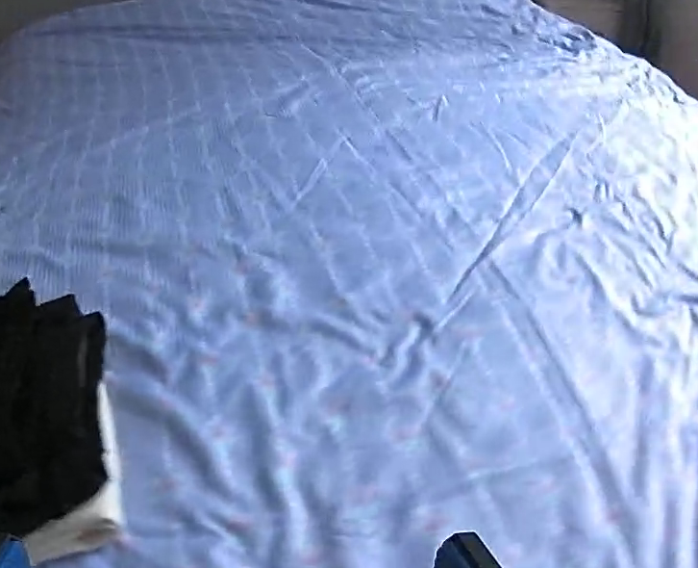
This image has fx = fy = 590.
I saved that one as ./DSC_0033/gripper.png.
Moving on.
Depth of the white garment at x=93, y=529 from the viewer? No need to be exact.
Around 406 millimeters
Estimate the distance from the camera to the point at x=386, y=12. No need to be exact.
Around 1360 millimeters
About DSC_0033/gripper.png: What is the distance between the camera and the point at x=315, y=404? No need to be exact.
Around 518 millimeters
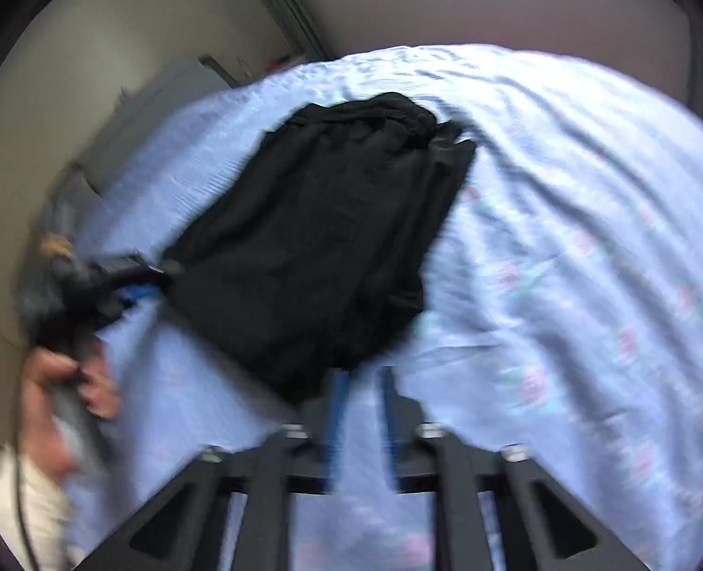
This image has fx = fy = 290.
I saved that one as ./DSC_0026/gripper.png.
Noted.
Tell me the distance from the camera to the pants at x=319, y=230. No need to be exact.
Around 172 millimeters
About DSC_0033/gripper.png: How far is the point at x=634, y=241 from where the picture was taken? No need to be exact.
Around 700 millimeters
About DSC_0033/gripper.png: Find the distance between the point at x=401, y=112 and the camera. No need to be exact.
Around 948 millimeters
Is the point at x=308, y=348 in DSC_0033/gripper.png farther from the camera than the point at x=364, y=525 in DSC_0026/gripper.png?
Yes
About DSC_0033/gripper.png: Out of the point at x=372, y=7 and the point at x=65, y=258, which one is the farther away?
The point at x=372, y=7
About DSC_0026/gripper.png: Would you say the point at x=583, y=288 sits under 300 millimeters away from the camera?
Yes
